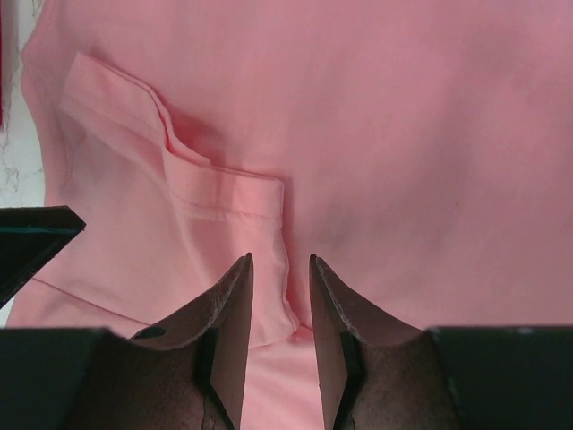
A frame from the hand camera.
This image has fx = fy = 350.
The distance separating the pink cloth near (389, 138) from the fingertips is 0.068 m.
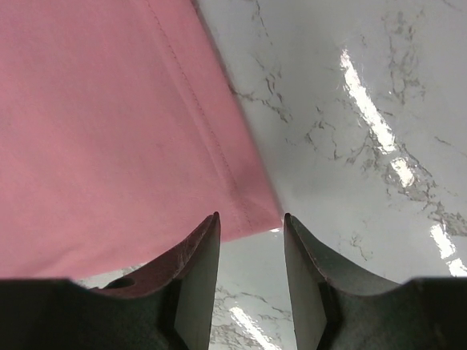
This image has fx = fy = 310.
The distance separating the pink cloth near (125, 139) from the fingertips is 0.079 m.
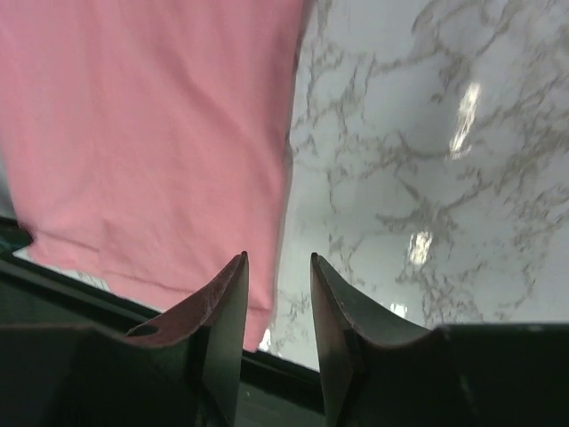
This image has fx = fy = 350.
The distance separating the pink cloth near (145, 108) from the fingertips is 0.104 m.
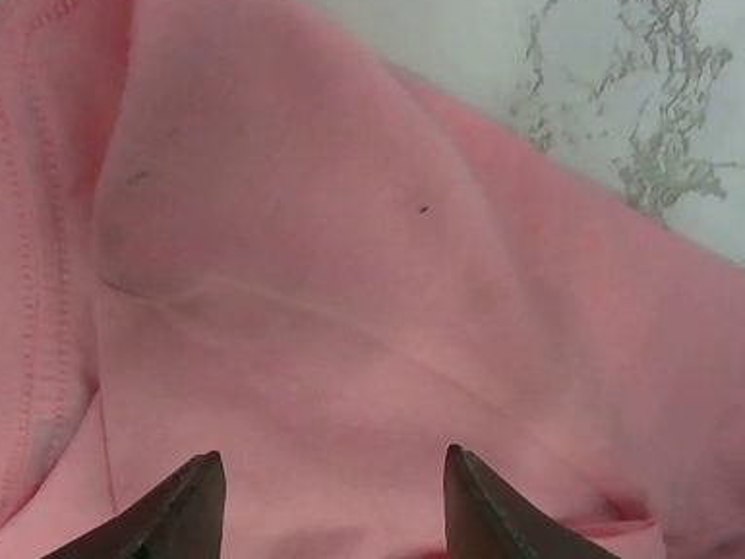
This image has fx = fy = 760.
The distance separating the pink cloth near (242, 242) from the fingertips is 0.051 m.
